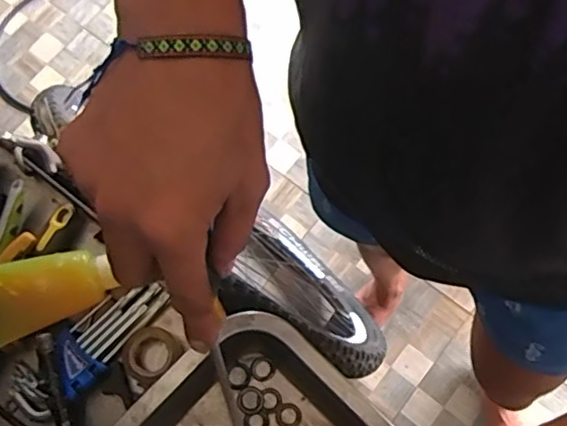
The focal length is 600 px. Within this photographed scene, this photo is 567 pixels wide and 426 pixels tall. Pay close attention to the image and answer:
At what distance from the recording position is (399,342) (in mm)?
1328

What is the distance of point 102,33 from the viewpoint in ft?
5.418

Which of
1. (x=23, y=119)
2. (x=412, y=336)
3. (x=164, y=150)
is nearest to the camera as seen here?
(x=164, y=150)

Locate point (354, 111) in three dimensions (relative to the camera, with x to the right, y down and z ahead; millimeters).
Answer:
(48, -69, 411)

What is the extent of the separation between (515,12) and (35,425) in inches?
16.50

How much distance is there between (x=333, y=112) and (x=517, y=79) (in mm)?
161

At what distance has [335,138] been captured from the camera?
457 mm

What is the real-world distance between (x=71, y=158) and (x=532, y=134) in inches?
9.06

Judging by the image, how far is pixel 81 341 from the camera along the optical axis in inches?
17.79

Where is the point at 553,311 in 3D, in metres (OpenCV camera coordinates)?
(0.259, 0.094, 0.567)

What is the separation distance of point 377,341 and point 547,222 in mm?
654

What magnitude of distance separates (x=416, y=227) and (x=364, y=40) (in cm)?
19.6

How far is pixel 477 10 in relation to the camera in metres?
0.278

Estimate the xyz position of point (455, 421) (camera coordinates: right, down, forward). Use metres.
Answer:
(0.369, 0.446, 1.265)

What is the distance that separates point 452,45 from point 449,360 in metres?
1.123

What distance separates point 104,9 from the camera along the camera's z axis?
1.666 m

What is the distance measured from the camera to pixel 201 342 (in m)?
0.327

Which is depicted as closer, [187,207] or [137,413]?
[187,207]

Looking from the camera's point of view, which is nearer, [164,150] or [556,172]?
[164,150]

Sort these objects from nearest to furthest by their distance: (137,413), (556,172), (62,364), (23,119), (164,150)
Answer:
(164,150) → (556,172) → (137,413) → (62,364) → (23,119)

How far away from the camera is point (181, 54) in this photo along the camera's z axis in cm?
26.3

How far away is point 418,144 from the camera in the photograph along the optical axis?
386 millimetres

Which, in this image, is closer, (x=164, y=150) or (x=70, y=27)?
(x=164, y=150)
